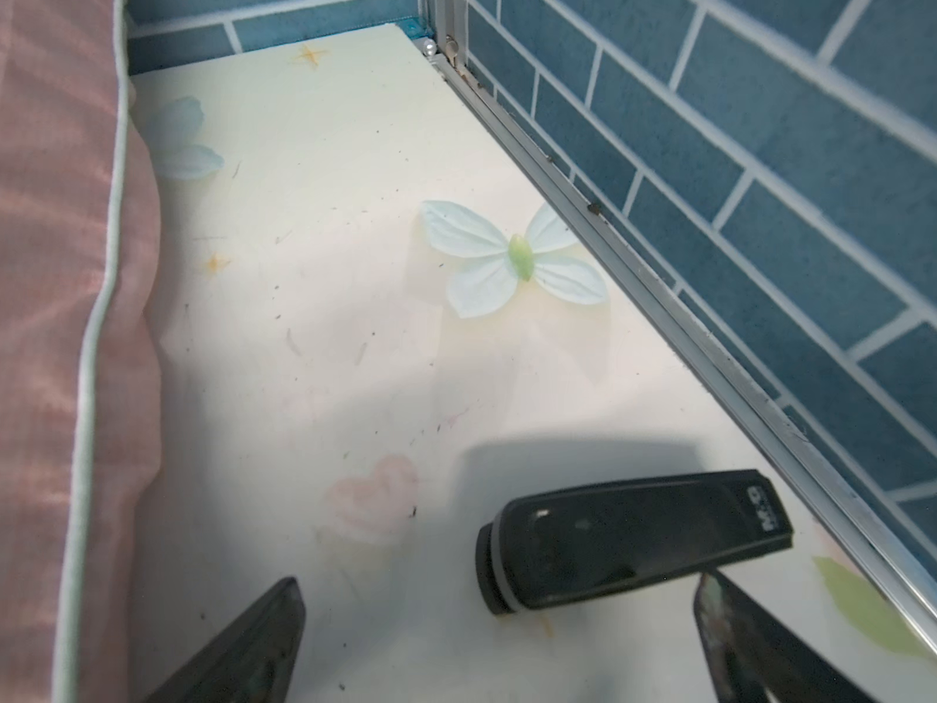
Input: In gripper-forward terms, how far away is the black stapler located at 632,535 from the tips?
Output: 0.021 meters
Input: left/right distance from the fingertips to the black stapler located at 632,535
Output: 0.043 meters to the right
